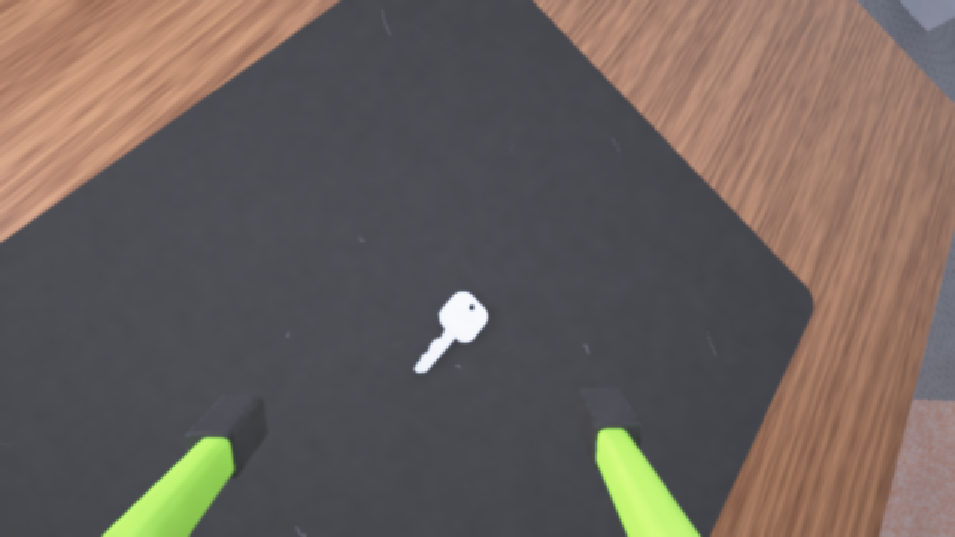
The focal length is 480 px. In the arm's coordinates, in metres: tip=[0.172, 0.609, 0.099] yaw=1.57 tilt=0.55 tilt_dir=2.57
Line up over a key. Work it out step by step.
Key: at (454, 327)
Going straight down, the gripper lands at: (357, 389)
Gap right in the image ≈ 0.049 m
Gap up in the image ≈ 0.031 m
Image right, in the arm's axes = (cos(yaw), sin(yaw)) = (cos(1.57), sin(1.57)) = (0.001, 1.000)
Image up, in the arm's axes = (-sin(yaw), cos(yaw)) = (-1.000, 0.001)
Move = gap right * image right + gap up * image up = 0.049 * (0.001, 1.000) + 0.031 * (-1.000, 0.001) = (-0.031, 0.049) m
Target = tip + move = (0.172, 0.609) + (-0.031, 0.049) = (0.141, 0.658) m
Distance to move = sqrt((-0.031)^2 + 0.049^2) = 0.058 m
Lined up already (within 0.02 m)? 0.058 >= 0.02, so no
